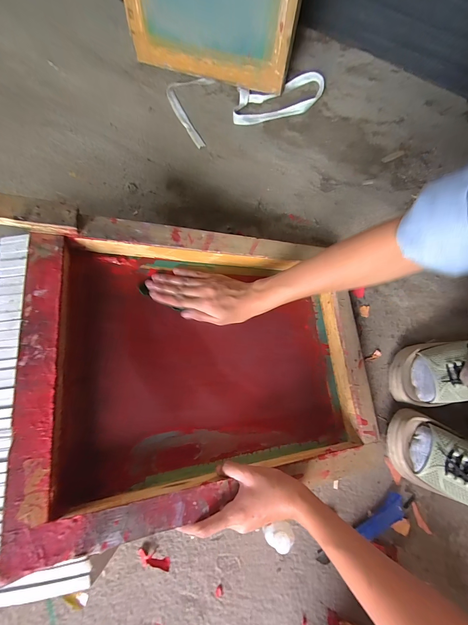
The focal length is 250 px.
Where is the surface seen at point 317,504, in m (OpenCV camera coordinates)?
(0.091, 0.210, 0.263)

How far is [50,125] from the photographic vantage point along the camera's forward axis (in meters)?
0.621

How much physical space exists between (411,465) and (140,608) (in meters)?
0.457

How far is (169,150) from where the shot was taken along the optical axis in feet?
1.952

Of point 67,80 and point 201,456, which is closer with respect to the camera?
point 201,456

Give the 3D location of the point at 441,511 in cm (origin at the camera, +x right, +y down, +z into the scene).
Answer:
(33.5, 32.3, 39.0)

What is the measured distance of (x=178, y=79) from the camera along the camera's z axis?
66.3 centimetres

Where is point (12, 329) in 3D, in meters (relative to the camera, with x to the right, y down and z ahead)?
(-0.287, 0.024, 0.328)

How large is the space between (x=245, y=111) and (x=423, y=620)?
32.90 inches

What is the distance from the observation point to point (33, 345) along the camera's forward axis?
0.881 feet

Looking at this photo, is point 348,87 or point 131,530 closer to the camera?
point 131,530

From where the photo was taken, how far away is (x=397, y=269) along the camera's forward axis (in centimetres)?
29.6

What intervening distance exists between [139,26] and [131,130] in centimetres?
23.3

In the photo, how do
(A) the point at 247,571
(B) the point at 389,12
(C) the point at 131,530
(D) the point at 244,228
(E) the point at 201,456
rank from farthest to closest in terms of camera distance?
(B) the point at 389,12, (D) the point at 244,228, (A) the point at 247,571, (E) the point at 201,456, (C) the point at 131,530

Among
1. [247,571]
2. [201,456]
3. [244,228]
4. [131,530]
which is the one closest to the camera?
[131,530]

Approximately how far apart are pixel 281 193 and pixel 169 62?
1.442 feet

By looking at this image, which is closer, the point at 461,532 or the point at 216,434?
the point at 216,434

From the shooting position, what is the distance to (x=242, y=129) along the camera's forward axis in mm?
630

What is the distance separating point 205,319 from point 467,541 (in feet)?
1.775

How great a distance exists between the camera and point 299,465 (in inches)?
13.06

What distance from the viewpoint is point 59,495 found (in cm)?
25.5

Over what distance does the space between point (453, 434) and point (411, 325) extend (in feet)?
0.630

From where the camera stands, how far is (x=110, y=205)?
21.70 inches
